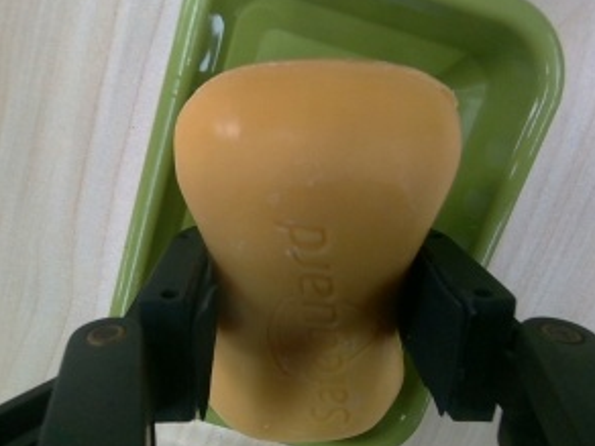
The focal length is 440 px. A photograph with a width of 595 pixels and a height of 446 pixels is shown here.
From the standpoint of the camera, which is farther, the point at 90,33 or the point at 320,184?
the point at 90,33

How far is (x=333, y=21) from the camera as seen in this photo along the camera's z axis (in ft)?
0.414

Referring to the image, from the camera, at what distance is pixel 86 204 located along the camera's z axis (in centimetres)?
14.6

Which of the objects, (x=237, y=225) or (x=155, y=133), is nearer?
(x=237, y=225)

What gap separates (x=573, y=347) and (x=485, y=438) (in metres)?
0.122

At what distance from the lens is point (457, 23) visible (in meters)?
0.112

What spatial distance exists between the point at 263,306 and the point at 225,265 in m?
0.011

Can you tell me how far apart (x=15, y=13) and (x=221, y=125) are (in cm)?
10.9

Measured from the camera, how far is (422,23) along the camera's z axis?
0.117 m

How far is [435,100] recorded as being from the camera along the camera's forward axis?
7.5cm

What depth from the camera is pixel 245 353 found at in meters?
0.090

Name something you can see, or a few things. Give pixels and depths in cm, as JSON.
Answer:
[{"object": "green soap dish", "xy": [536, 98], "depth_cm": 11.0}, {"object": "orange soap bar", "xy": [312, 231], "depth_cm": 7.6}]

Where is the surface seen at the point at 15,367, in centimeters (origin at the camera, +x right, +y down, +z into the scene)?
(-10.7, 5.5, 15.8)

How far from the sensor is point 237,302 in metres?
0.086

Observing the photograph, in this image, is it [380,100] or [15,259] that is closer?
[380,100]

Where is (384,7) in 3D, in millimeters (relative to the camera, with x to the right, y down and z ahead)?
(22, -55, 116)

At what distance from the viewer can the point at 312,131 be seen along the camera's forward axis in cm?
7.0

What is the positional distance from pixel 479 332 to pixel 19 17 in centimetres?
15.5
